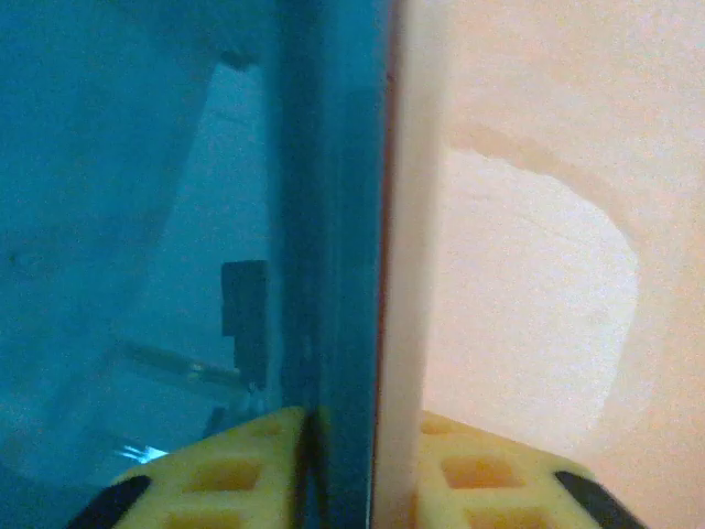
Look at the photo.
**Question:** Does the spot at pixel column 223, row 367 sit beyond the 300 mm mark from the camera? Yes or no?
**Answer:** No.

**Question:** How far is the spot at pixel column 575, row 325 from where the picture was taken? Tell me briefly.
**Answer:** Maybe 135 mm.

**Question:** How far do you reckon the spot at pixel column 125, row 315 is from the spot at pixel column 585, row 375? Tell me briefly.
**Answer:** That's roughly 144 mm.

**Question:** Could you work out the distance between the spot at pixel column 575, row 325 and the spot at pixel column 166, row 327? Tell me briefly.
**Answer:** My estimate is 125 mm.

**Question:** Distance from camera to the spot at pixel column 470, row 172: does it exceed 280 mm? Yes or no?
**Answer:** No.

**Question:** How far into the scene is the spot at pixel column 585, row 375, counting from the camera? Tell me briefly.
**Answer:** Close to 139 mm.

